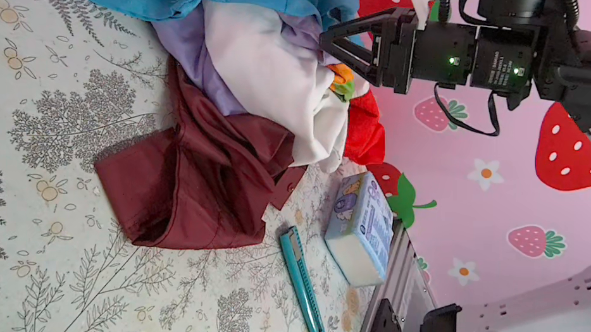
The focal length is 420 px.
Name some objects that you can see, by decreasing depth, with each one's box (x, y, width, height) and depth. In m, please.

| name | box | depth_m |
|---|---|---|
| white and blue box | [325, 171, 68, 115] | 0.601 |
| purple cloth | [152, 4, 95, 112] | 0.448 |
| maroon cloth | [95, 58, 198, 191] | 0.437 |

